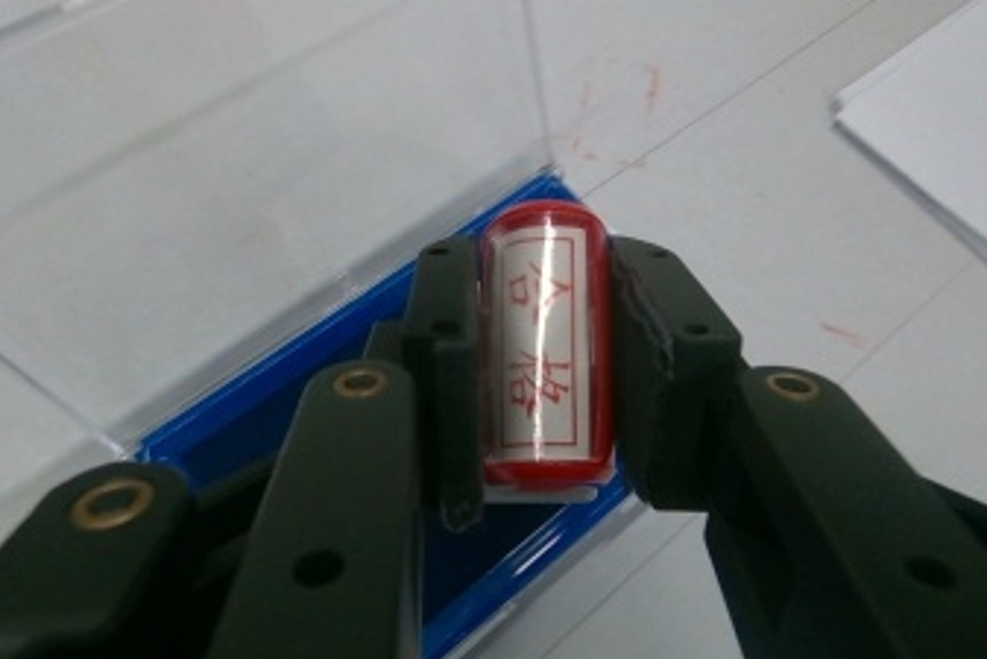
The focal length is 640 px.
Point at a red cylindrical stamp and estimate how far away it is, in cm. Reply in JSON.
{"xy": [543, 244], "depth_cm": 10.8}
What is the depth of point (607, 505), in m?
0.152
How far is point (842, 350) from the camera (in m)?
0.187
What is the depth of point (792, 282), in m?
0.194
